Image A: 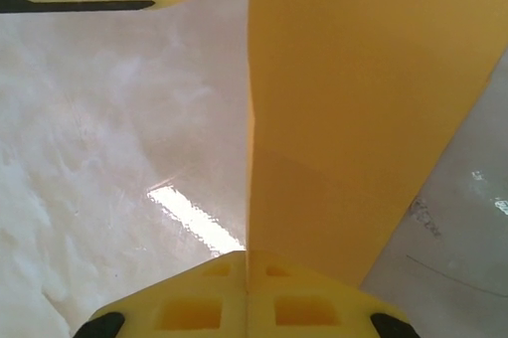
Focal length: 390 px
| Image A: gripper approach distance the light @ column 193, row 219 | 3.7 centimeters |
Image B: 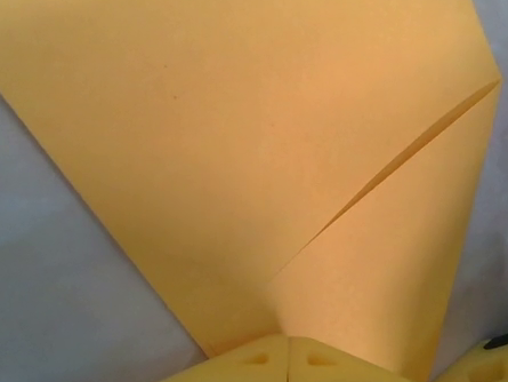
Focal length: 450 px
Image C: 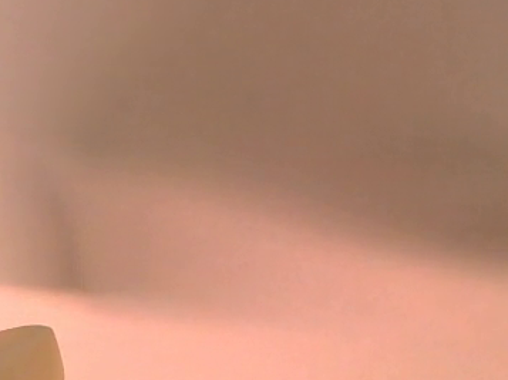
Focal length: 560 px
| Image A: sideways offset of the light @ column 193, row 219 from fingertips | left 1.9 centimeters |
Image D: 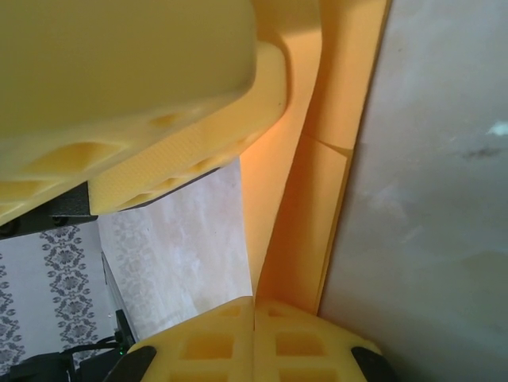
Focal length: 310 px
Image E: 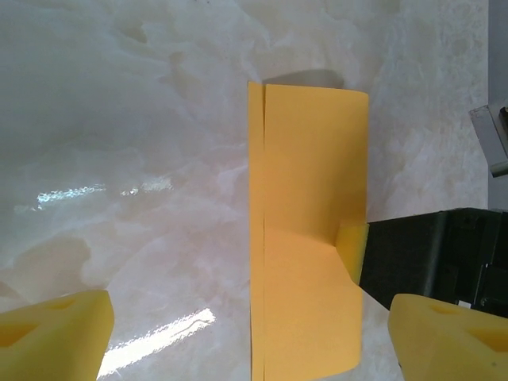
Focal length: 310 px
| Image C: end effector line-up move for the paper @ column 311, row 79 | left 0.1 centimeters, up 4.2 centimeters |
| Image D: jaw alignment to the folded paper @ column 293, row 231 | right 1.0 centimeters, up 2.9 centimeters |
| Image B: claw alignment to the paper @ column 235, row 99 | left 1.0 centimeters, up 5.0 centimeters |
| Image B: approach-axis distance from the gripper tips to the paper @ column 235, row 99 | 1.6 centimeters |
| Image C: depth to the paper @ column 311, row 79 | 9.0 centimeters |
